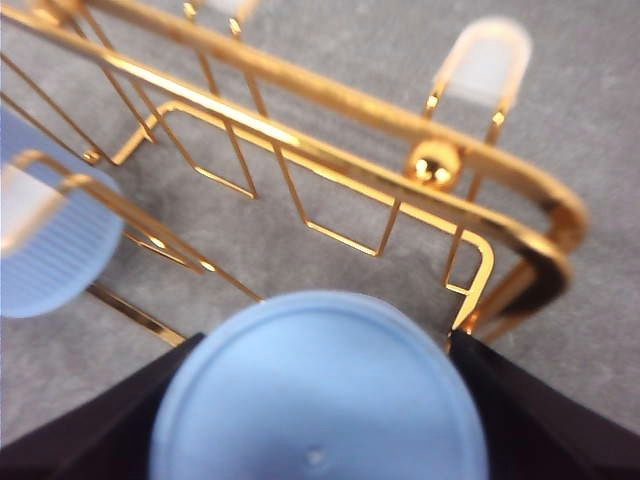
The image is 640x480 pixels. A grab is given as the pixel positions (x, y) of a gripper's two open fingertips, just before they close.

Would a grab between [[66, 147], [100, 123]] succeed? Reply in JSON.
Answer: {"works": true}

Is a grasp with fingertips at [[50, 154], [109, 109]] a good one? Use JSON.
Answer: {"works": true}

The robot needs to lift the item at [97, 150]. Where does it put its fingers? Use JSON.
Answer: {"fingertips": [[71, 153], [104, 127]]}

